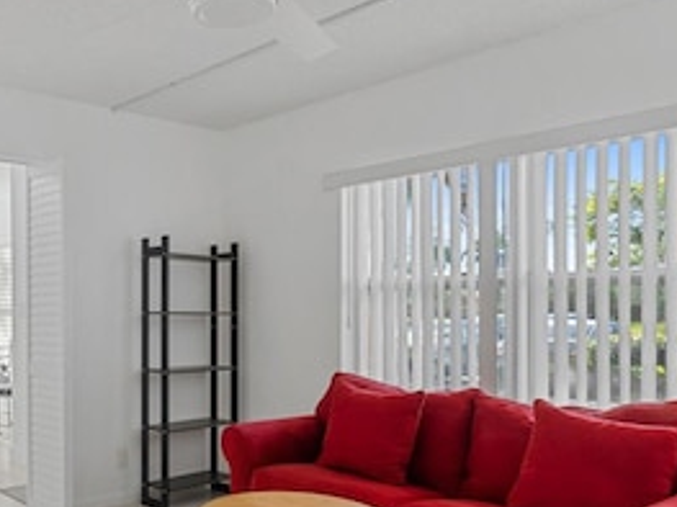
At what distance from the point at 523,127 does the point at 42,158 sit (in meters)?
2.56

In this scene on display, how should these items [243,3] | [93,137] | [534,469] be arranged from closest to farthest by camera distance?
[243,3], [534,469], [93,137]

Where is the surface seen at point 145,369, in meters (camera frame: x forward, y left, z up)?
(4.46, 1.24, -0.74)

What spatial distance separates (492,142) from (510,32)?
1.68 feet

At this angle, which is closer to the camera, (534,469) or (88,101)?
(534,469)

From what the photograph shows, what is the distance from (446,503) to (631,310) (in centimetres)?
123

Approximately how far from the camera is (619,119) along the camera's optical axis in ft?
11.6

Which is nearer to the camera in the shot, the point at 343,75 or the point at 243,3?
the point at 243,3

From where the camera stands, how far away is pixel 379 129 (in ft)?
14.4

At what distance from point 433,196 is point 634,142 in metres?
0.98

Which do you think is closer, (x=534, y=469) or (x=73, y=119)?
(x=534, y=469)

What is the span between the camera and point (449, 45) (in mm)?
3872

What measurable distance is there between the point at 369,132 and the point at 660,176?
1.53 metres

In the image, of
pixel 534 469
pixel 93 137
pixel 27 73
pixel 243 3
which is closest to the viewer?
pixel 243 3

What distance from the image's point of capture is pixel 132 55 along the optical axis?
3.59m

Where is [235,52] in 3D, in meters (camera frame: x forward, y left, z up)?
(3.70, 0.54, 1.02)

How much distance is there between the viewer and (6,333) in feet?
24.7

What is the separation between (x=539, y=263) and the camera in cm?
381

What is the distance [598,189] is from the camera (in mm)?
3677

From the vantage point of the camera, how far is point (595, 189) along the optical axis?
12.1ft

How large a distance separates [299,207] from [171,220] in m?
0.88

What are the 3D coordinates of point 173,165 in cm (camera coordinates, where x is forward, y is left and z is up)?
(489, 115, 61)

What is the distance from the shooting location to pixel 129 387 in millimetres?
4497
